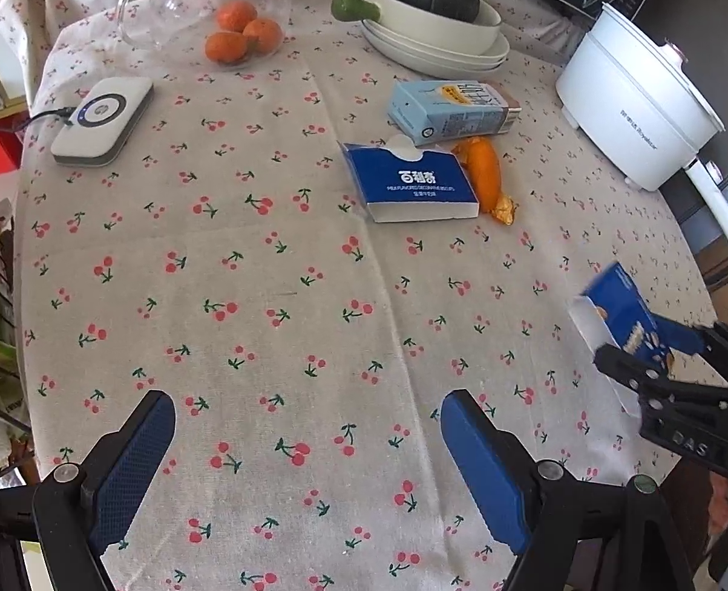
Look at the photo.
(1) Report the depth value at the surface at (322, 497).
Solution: The depth is 170 mm.
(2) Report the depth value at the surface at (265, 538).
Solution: The depth is 153 mm.
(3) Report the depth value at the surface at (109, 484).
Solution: The depth is 59 mm.
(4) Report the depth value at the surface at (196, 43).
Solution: The depth is 256 mm.
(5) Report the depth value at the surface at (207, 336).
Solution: The depth is 185 mm.
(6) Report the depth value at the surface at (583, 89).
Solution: The depth is 363 mm.
